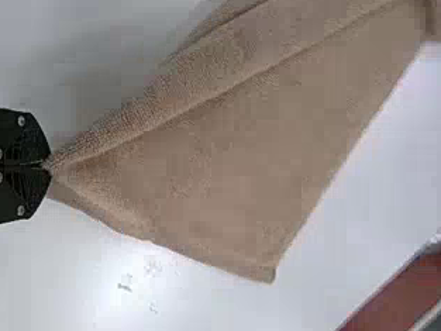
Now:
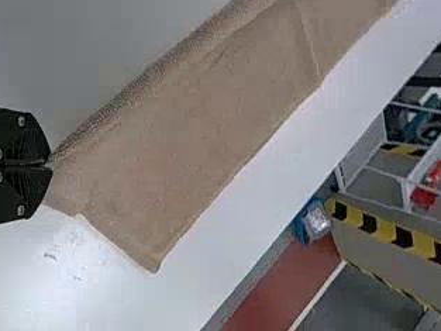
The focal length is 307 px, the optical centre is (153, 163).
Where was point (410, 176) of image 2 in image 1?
out of view
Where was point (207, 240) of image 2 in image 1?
[306, 271]
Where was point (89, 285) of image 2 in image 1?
[167, 318]
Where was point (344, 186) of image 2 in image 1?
out of view
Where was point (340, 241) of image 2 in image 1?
out of view
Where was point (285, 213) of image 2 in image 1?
[410, 241]
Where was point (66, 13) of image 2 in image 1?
[145, 11]
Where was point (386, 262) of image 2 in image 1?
out of view
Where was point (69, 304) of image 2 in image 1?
out of view
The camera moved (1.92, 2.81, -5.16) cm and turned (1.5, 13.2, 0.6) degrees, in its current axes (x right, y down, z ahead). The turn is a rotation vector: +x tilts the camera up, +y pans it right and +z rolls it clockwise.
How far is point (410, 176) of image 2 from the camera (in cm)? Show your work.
Same point in image 1: out of view, so can't triangulate
Depth by eye ≈ 164.0 cm
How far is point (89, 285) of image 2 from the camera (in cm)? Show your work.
Same point in image 1: (167, 318)
Lens distortion: small
Corrected for the turn = (167, 318) rotated by (-1.5, -13.2, -0.6) degrees = (97, 331)
Parallax in y = 331 - 285 = 46 px
Pixels from centre = 331 - 163 = 168 px
Depth = (focal length * move down - pixels from centre * move ahead) / parallax = (307 * 2.81 - 168 * (-5.16)) / 46 = (862.67 - (-866.88)) / 46 = 1729.55 / 46 = 37.6 cm
